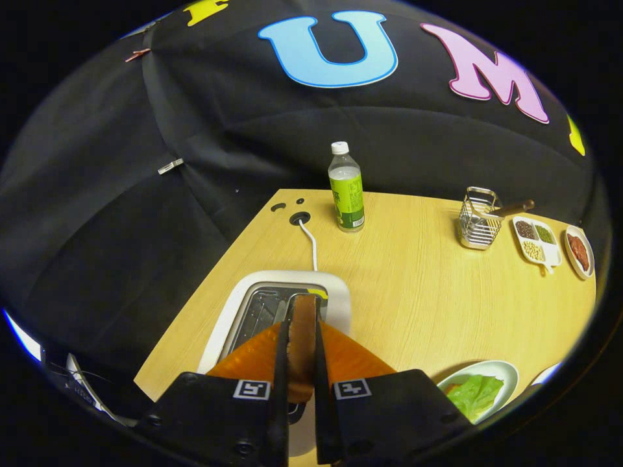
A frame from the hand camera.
distance from camera to the wooden table at <420, 292>? Reply in plain English.
In camera coordinates, the wooden table at <420, 292> has a depth of 11.8 inches.

What distance separates the green-labelled bottle at <346, 190> from the camera? Reply in plain English.
From the lens, the green-labelled bottle at <346, 190> is about 15.4 inches away.

What's the range from the camera to the white toaster at <235, 309>? Reply in plain English.
In this image, the depth of the white toaster at <235, 309> is roughly 6.6 inches.

What's the camera depth reading for point <348, 258>? Reply in plain English.
The scene depth at point <348, 258> is 15.5 inches.

Tell me the distance from the camera to point <211, 176>. Reply in plain English.
The scene depth at point <211, 176> is 28.0 inches.

